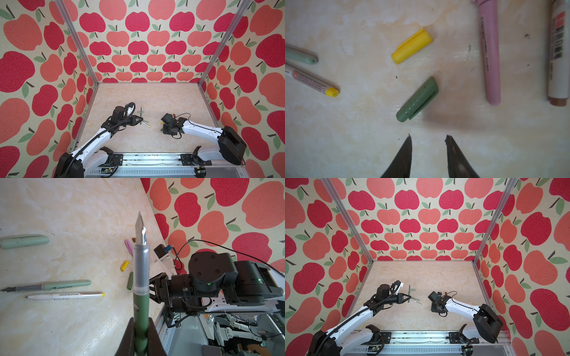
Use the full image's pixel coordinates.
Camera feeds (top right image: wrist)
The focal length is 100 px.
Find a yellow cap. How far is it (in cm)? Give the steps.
Position in the image: (412, 46)
Edge pixels: (392, 58), (429, 33)
Size in pixels = sqrt((429 - 392)^2 + (58 - 33)^2) = 45 px
Physical size: about 4.1 cm
Depth = focal length * physical size / size in pixels = 100 * 4.1 / 45 = 9.1 cm
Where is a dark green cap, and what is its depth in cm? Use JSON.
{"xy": [417, 100], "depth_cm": 10.1}
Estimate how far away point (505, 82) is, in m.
0.094
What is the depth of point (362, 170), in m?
0.156
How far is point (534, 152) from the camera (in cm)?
10.5
